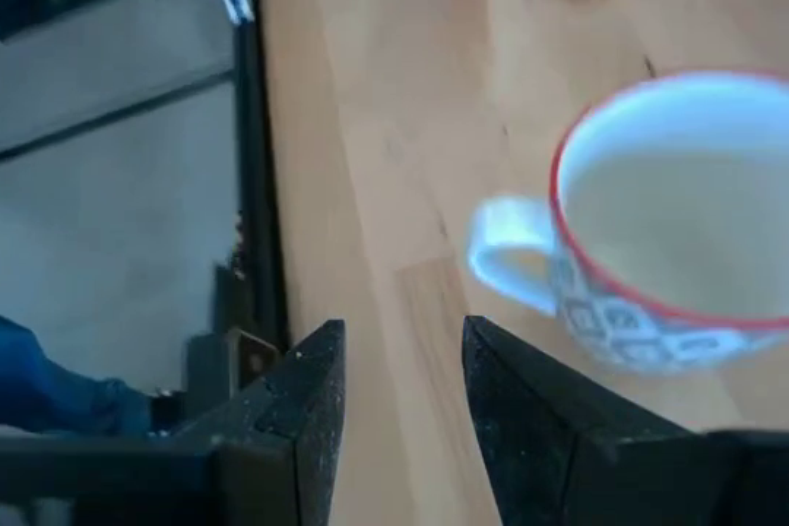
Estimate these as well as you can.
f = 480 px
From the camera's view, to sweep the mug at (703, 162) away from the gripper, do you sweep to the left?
no

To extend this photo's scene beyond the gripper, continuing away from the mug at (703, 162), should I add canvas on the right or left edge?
left

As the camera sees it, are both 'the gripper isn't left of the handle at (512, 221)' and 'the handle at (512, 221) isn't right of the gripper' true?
no

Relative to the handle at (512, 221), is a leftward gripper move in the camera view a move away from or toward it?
away from

